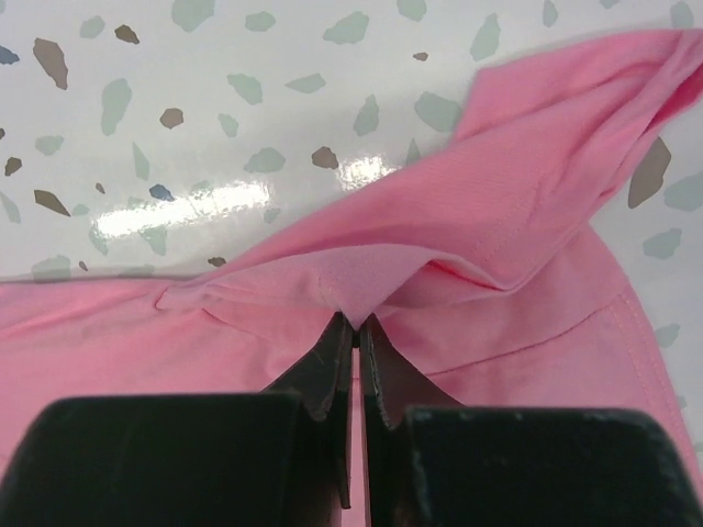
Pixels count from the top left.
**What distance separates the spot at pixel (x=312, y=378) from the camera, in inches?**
Depth: 3.4 inches.

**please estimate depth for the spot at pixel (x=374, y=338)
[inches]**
4.4 inches or so.

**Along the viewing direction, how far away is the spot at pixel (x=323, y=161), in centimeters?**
The depth is 17.3 centimeters.

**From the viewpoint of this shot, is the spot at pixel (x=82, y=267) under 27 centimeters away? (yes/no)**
yes

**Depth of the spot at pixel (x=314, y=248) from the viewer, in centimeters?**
About 17.5 centimeters from the camera.

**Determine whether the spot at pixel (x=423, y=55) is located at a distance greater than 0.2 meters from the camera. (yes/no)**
no

